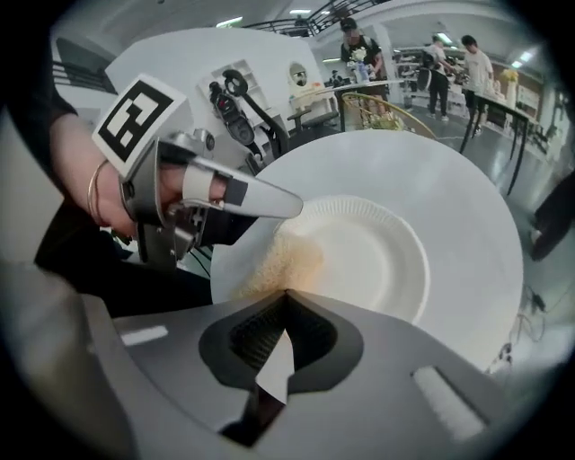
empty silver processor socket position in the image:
not found
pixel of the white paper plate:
376,252
